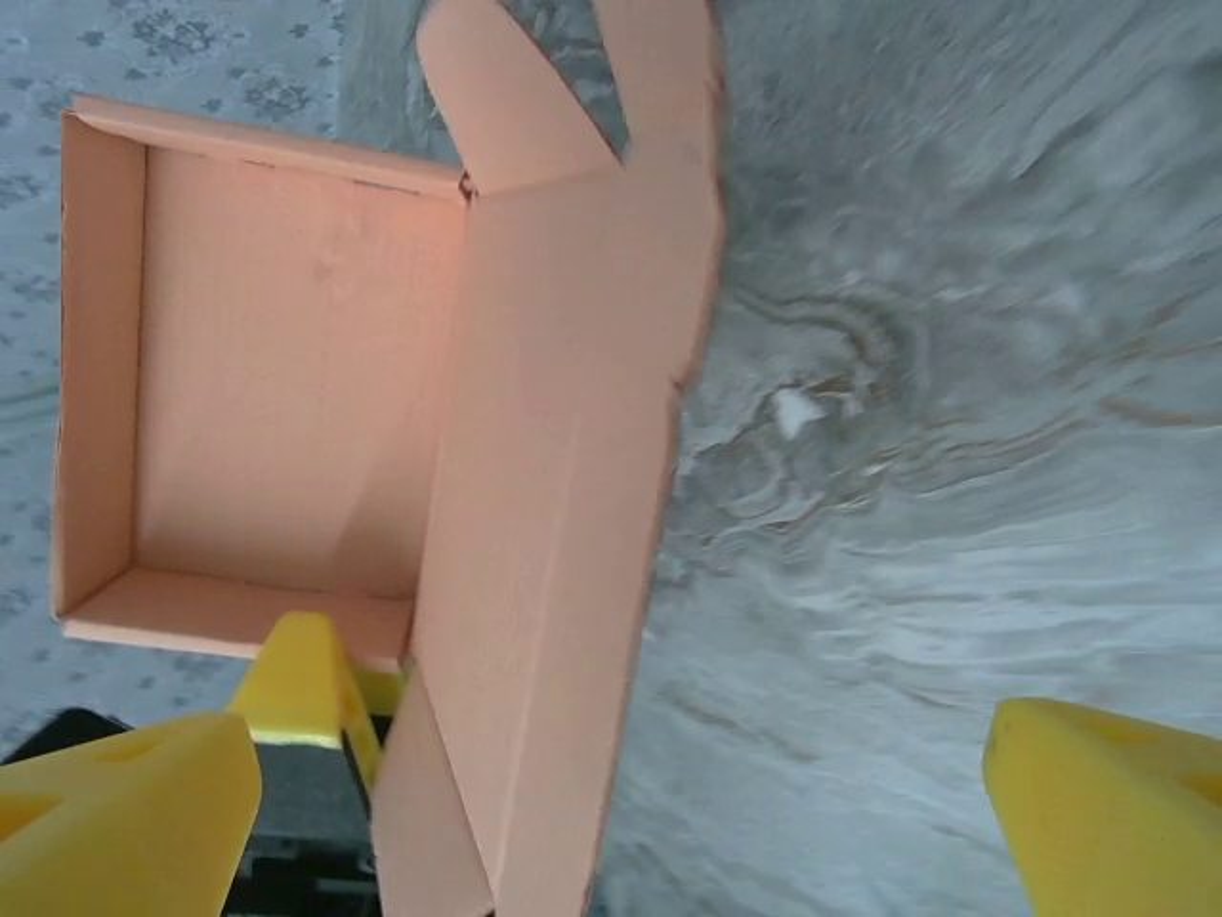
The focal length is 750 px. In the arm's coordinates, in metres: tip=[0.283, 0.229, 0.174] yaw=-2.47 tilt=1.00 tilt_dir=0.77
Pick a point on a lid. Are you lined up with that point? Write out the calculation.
Lid: pixel (556, 480)
Where the gripper would land if lowered straight down: (1200, 413)
Offset right in the image ≈ -0.047 m
Offset up in the image ≈ 0.009 m, after correcting for the viewing angle (in raw pixels, the point is below the landing spot)
Image right, in the arm's axes = (cos(yaw), sin(yaw)) = (cos(-2.47), sin(-2.47)) = (-0.783, -0.622)
Image up, in the arm's axes = (-sin(yaw), cos(yaw)) = (0.622, -0.783)
Move = offset right · image right + offset up · image up = -0.047 · (-0.783, -0.622) + 0.009 · (0.622, -0.783) = (0.042, 0.022) m
Target = tip + move = (0.283, 0.229) + (0.042, 0.022) = (0.325, 0.251) m
Distance to move = √(0.042² + 0.022²) = 0.047 m
Lined up (within 0.02 m)? 0.047 ≥ 0.02, so no
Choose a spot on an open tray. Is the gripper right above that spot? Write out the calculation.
Open tray: pixel (270, 383)
Where the gripper would land if lowered straight down: (1200, 413)
Offset right in the image ≈ -0.195 m
Offset up in the image ≈ -0.020 m, after correcting for the viewing angle (in raw pixels, the point is above the landing spot)
Image right, in the arm's axes = (cos(yaw), sin(yaw)) = (cos(-2.47), sin(-2.47)) = (-0.783, -0.622)
Image up, in the arm's axes = (-sin(yaw), cos(yaw)) = (0.622, -0.783)
Move = offset right · image right + offset up · image up = -0.195 · (-0.783, -0.622) + (-0.020) · (0.622, -0.783) = (0.140, 0.137) m
Target = tip + move = (0.283, 0.229) + (0.140, 0.137) = (0.423, 0.366) m
Distance to move = √(0.140² + 0.137²) = 0.196 m
Lined up (within 0.02 m)? 0.196 ≥ 0.02, so no
